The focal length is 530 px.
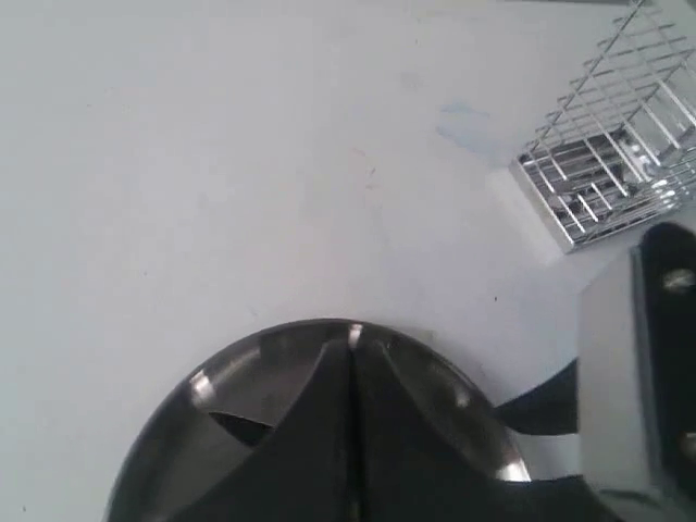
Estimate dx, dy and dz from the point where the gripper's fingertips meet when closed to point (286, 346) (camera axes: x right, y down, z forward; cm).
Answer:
(-4.2, 4.3, 24.5)

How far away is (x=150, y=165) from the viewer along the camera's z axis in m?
0.433

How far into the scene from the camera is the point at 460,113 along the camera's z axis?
21.82 inches

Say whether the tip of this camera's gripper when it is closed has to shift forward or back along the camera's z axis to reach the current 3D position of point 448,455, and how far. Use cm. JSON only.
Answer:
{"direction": "back", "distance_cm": 4.6}

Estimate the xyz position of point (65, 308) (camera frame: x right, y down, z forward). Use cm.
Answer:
(-18.4, 4.7, 35.5)

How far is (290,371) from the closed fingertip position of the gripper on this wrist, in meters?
0.250

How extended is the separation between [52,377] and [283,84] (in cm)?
32.5

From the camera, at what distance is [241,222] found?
0.422 metres

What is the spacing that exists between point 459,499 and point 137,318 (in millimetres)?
337

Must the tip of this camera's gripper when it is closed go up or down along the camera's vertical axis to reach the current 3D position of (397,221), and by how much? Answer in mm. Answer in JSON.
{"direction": "up", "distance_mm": 45}

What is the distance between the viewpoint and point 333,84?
537 millimetres

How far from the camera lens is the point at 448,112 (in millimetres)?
551

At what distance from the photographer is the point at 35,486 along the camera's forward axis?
29.8 cm

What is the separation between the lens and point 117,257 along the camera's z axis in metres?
0.383

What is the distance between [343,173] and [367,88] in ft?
0.396

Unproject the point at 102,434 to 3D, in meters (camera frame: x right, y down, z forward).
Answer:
(-0.144, 0.117, 0.319)

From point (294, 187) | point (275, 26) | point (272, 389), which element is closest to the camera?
point (272, 389)

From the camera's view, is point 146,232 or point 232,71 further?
point 232,71

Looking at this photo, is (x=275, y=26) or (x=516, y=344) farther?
(x=275, y=26)

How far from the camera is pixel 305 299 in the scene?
15.59 inches

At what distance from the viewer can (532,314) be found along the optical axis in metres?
0.436

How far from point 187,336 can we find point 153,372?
0.031m

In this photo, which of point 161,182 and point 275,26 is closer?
point 161,182

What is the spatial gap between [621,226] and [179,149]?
40.8 cm

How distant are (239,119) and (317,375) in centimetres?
41.7

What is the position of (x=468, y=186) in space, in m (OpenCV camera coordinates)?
(0.114, -0.047, 0.499)

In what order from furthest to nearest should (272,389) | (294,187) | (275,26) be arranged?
(275,26) → (294,187) → (272,389)
